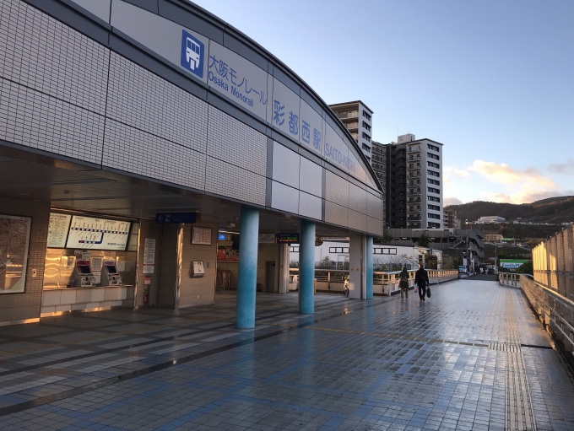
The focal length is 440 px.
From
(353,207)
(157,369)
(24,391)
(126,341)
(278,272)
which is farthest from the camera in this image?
(278,272)

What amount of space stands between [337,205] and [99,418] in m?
13.2

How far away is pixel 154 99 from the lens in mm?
7863

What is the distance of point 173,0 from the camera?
8.73 metres

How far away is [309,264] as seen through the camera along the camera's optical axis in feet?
50.5

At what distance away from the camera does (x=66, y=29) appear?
20.5ft

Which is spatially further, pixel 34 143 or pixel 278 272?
pixel 278 272

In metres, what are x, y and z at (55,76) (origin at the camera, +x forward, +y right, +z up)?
(6.01, -3.18, 1.91)

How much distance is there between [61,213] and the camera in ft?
41.9

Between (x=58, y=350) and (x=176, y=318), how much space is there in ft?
16.0

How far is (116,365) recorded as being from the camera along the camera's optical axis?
713cm

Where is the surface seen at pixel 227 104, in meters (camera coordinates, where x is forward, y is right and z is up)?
(10.22, -1.39, 2.60)

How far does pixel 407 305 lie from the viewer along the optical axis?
61.2 ft

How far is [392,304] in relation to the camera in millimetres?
19031

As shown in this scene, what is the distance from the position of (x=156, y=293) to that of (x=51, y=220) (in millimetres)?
4784

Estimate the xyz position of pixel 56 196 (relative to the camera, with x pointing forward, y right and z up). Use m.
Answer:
(10.61, -5.58, 0.45)

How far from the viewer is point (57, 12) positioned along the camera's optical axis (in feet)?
20.1

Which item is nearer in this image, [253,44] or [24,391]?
[24,391]

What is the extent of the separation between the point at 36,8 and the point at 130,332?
7.09m

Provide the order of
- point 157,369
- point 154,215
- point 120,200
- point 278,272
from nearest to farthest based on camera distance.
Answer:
point 157,369 < point 120,200 < point 154,215 < point 278,272

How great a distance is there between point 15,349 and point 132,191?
370cm

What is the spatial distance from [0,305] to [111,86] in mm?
6951

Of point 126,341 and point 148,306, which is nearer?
point 126,341
